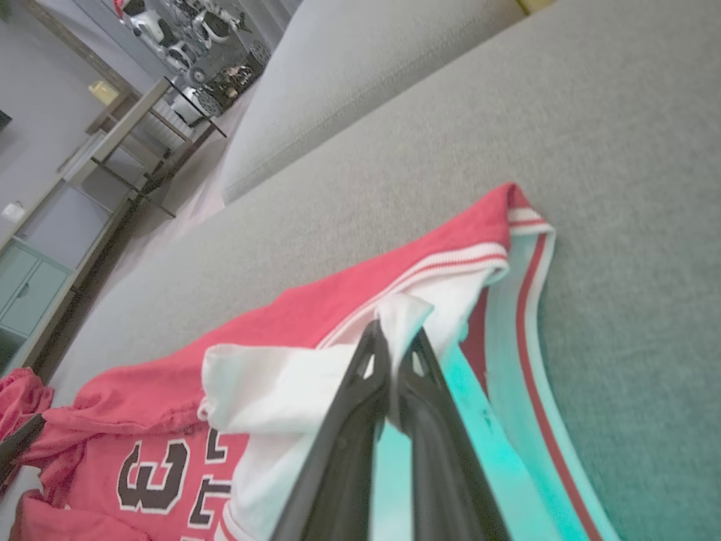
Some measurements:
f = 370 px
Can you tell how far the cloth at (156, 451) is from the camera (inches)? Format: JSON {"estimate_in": 9.3}
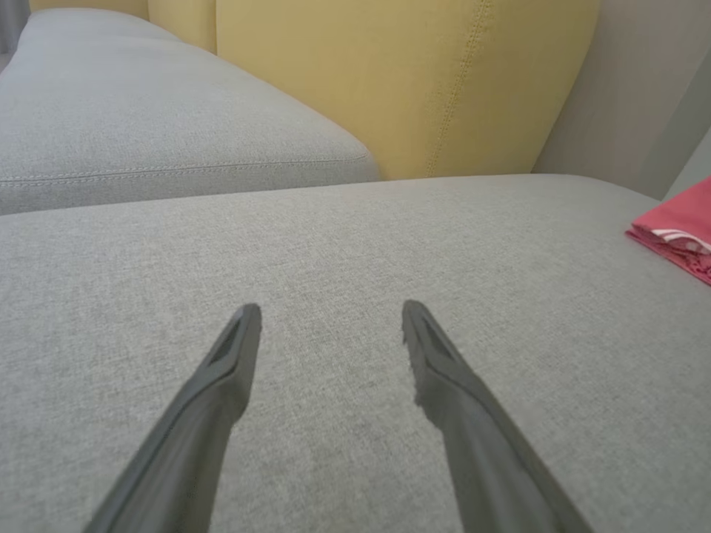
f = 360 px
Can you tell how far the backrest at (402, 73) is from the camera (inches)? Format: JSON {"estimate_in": 23.1}
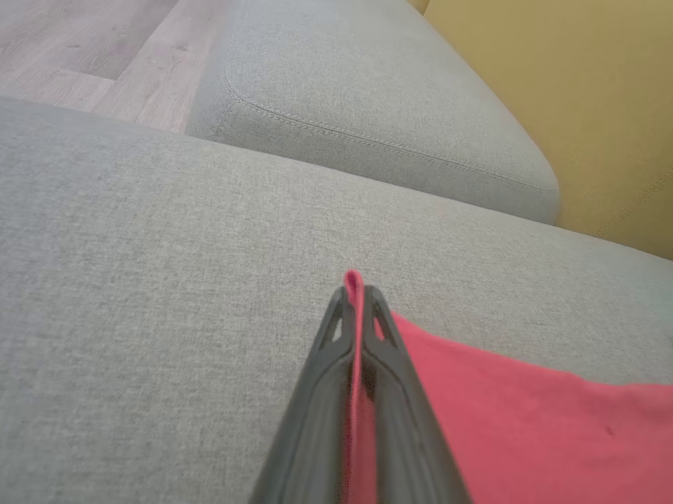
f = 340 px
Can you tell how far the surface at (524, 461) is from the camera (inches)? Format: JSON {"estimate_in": 5.0}
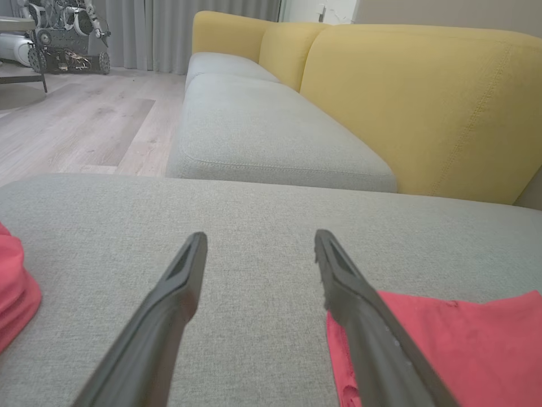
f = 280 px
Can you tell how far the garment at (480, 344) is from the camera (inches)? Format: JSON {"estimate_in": 7.8}
